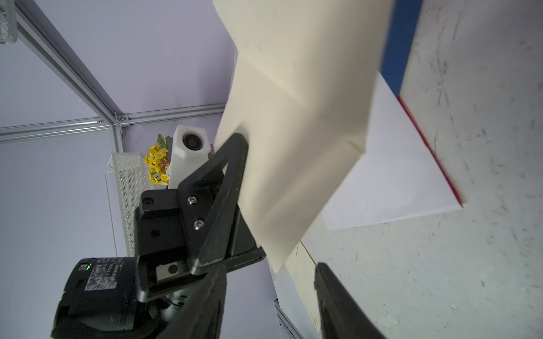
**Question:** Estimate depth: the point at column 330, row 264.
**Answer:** Estimated at 0.296 m.

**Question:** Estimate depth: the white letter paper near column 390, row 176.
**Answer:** Estimated at 0.171 m.

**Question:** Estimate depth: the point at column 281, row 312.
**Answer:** Estimated at 0.644 m.

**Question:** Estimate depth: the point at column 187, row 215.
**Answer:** Estimated at 0.140 m.

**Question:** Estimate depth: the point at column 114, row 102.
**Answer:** Estimated at 0.599 m.

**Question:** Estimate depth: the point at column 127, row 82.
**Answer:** Estimated at 0.539 m.

